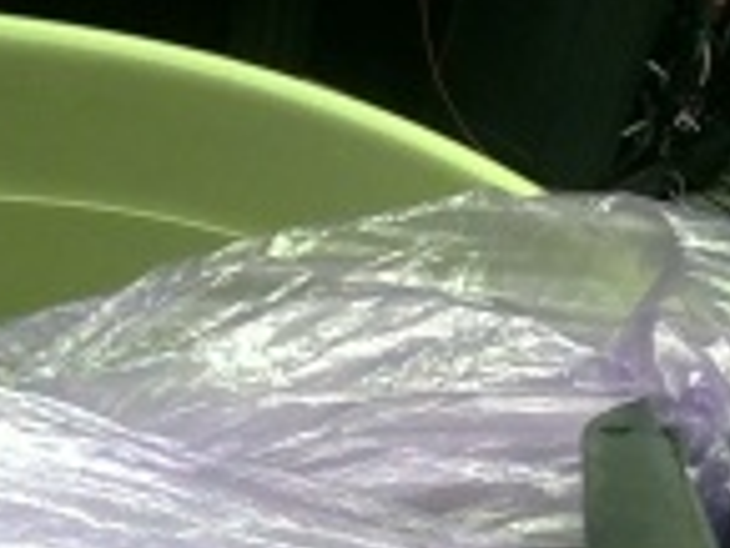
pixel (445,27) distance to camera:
1.65 metres
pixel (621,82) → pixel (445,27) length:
0.27 metres
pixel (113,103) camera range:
0.21 metres
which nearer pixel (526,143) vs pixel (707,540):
Pixel (707,540)
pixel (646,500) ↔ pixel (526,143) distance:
1.63 metres
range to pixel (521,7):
1.59 metres
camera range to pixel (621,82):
1.58 metres
